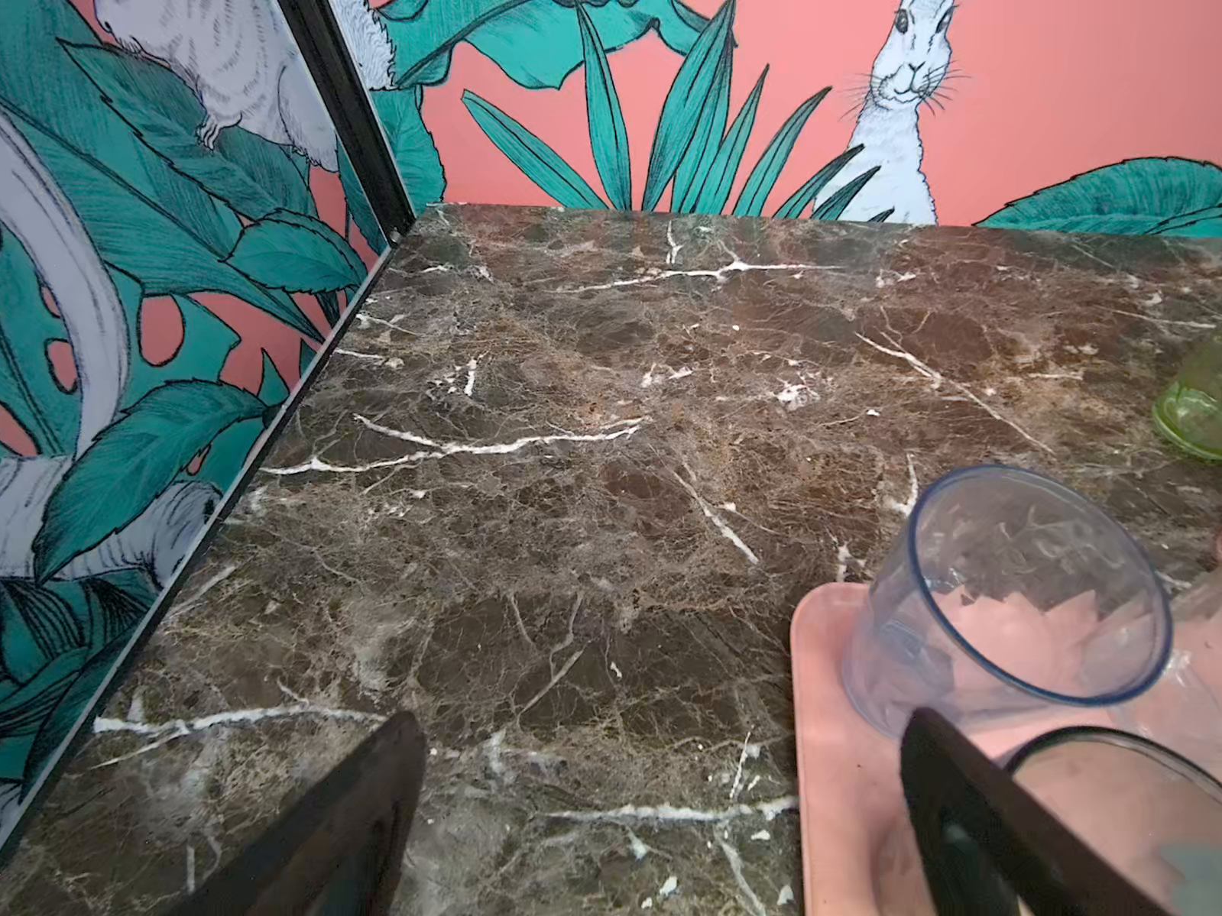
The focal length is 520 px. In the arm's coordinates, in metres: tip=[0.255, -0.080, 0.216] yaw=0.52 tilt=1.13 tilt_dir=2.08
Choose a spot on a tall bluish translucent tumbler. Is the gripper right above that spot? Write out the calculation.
Tall bluish translucent tumbler: pixel (1071, 606)
Spot straight below the gripper: (647, 828)
Offset right in the image ≈ 0.167 m
Offset up in the image ≈ 0.059 m
Image right, in the arm's axes = (cos(yaw), sin(yaw)) = (cos(0.52), sin(0.52)) = (0.868, 0.497)
Image up, in the arm's axes = (-sin(yaw), cos(yaw)) = (-0.497, 0.868)
Move = offset right × image right + offset up × image up = 0.167 × (0.868, 0.497) + 0.059 × (-0.497, 0.868) = (0.116, 0.134) m
Target = tip + move = (0.255, -0.080) + (0.116, 0.134) = (0.371, 0.054) m
Distance to move = √(0.116² + 0.134²) = 0.177 m
Lined up (within 0.02 m)? 0.177 ≥ 0.02, so no
